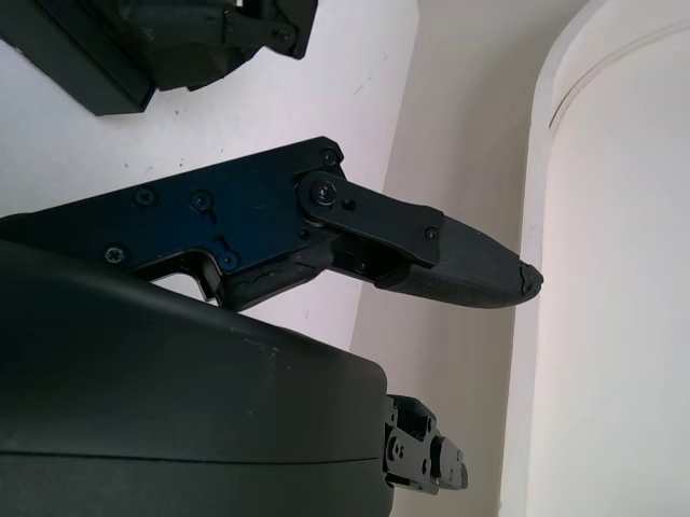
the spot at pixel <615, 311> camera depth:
66.7 centimeters
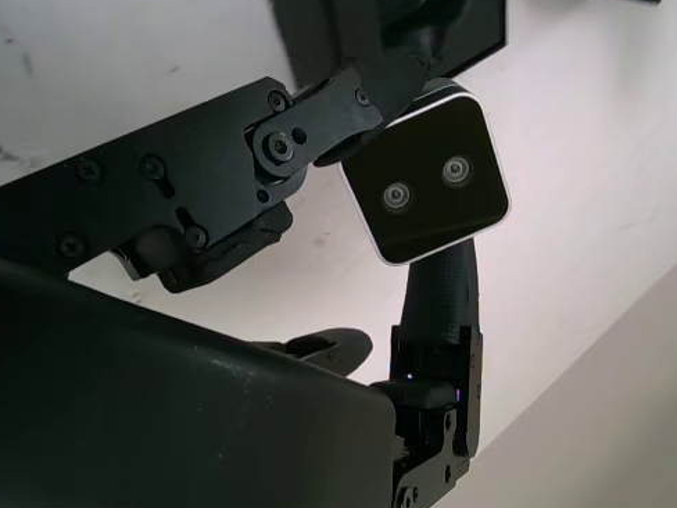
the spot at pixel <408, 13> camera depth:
20.8 centimeters
